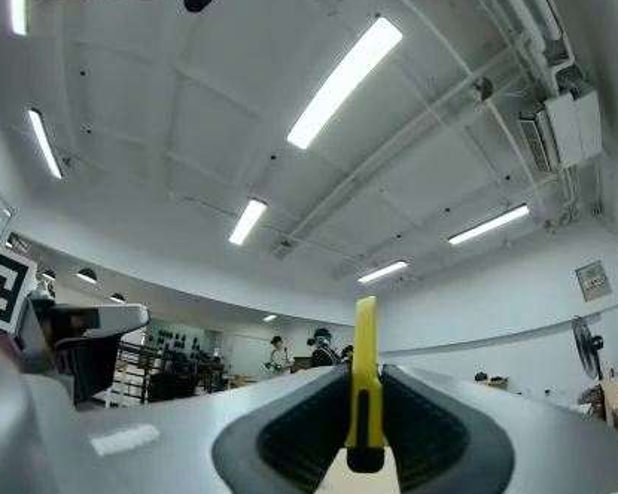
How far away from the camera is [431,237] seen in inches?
152.46

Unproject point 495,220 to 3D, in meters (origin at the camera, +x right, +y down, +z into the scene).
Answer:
(2.482, -0.385, 2.363)

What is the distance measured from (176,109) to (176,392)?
5.99 metres

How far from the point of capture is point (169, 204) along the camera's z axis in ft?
14.47

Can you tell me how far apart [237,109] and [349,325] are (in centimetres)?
528.0

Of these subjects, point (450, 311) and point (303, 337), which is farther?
point (303, 337)

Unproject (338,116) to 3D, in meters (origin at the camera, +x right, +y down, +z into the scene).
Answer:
(0.290, -1.532, 2.434)

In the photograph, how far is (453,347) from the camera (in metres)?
3.82

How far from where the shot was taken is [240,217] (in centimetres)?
303.7

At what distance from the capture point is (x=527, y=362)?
242.6 cm

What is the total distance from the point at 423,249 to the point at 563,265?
2.72 m

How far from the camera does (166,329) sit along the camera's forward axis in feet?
21.44

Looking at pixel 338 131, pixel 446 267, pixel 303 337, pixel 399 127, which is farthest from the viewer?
pixel 303 337

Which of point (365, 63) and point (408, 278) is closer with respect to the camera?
point (365, 63)

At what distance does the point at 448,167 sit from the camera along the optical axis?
8.425 ft

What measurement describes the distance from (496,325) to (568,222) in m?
2.36

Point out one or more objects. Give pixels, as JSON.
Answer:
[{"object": "utility knife", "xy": [367, 380]}]

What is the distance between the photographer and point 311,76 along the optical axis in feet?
6.91
